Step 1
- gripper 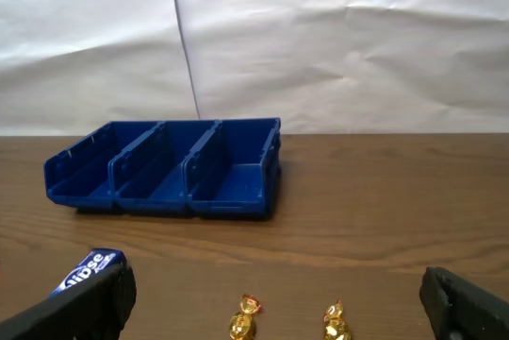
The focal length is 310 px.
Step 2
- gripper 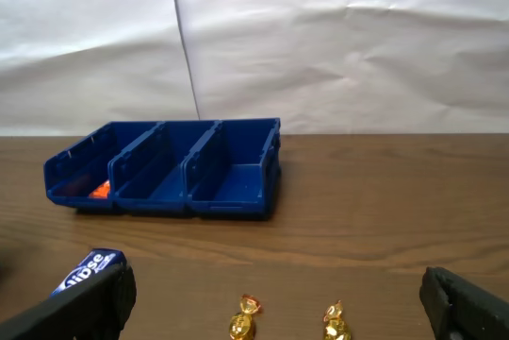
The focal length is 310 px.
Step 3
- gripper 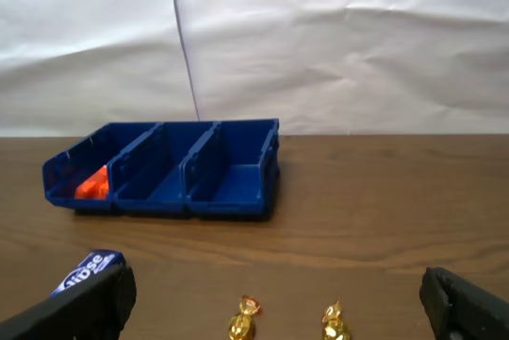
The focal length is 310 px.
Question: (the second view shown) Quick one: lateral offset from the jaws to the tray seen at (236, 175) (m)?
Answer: 0.079 metres to the left.

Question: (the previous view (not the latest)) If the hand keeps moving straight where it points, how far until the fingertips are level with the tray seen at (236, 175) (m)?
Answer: Approx. 0.356 metres.

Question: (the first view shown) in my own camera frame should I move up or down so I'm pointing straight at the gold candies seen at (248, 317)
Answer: Down from the camera's view.

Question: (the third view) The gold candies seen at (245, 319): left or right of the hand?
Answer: Hmm, left.

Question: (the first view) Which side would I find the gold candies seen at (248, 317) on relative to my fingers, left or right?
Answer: From what I can see, left.

